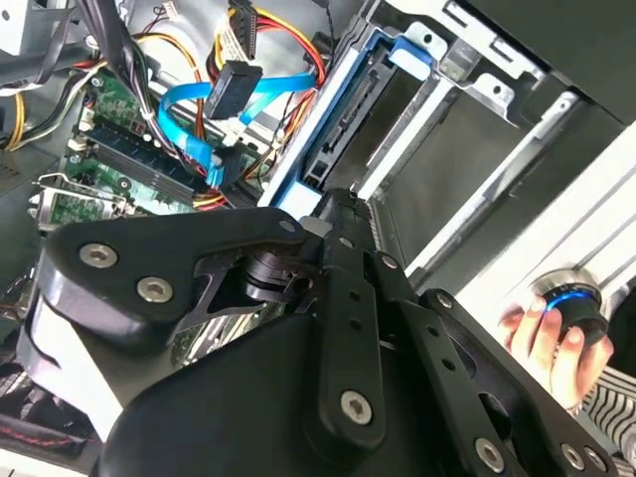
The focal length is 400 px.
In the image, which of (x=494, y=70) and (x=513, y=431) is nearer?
(x=513, y=431)

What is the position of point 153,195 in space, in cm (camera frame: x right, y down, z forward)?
(-14.2, -3.6, 34.3)

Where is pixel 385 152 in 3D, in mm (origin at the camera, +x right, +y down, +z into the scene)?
(31, -38, 179)

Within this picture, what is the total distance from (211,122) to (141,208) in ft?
0.374

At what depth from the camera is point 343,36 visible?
10.14 inches

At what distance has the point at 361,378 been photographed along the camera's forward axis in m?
0.069

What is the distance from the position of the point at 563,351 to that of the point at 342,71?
0.341 meters

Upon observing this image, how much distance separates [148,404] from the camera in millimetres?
55

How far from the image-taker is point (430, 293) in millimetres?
117

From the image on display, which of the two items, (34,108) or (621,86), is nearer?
(621,86)

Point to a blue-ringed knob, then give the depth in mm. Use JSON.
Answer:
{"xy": [572, 302], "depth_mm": 374}

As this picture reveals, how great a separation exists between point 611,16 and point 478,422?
0.142 meters

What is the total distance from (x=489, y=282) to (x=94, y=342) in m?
0.405

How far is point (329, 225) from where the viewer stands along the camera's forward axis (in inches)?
5.14

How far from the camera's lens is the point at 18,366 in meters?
0.324

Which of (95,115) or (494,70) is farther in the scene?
(95,115)

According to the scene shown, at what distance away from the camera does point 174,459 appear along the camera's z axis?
51 mm

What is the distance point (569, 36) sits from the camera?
134mm
